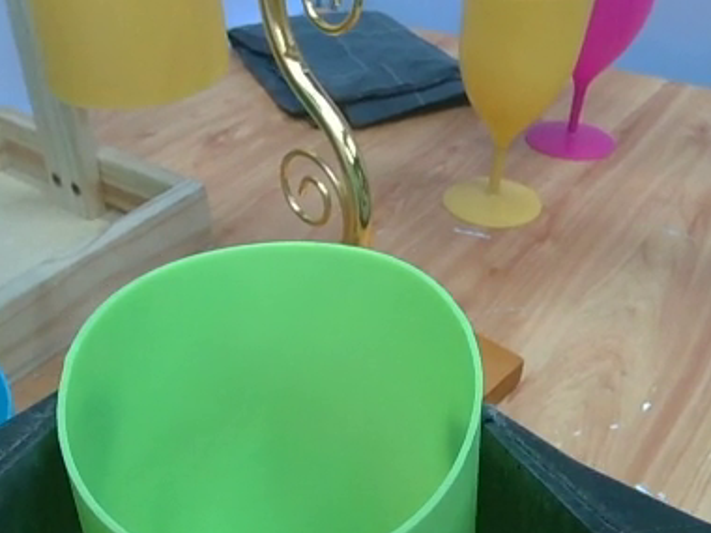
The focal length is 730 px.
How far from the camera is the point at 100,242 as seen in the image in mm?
436

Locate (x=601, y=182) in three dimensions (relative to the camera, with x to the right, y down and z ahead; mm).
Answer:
(198, -67, 619)

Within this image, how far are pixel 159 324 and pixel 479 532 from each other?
76mm

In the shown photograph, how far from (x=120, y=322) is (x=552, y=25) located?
1.308 ft

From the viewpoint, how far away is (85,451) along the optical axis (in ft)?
0.418

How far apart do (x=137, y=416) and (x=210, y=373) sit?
20 millimetres

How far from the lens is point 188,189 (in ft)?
1.609

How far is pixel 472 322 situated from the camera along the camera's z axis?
46.7 centimetres

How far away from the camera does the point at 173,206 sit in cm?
47.7

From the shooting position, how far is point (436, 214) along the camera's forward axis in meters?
0.573

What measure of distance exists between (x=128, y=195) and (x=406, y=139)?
0.873 feet

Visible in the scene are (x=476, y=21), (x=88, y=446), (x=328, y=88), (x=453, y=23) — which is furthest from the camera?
(x=453, y=23)

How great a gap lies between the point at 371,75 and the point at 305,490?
0.583 metres

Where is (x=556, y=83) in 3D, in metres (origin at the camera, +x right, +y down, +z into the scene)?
(0.131, -0.120, 0.505)

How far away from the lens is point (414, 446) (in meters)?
0.160

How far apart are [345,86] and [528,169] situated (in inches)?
7.26

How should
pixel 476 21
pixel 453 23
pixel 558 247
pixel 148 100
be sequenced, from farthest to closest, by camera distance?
pixel 453 23, pixel 558 247, pixel 476 21, pixel 148 100

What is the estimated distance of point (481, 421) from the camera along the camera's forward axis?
13.4 centimetres

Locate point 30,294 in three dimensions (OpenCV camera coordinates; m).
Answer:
(-0.184, 0.016, 0.399)

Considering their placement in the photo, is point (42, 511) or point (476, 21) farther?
point (476, 21)

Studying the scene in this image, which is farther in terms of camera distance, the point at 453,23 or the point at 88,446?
the point at 453,23

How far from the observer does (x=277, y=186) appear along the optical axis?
0.602 metres

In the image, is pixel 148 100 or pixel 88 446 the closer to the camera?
pixel 88 446
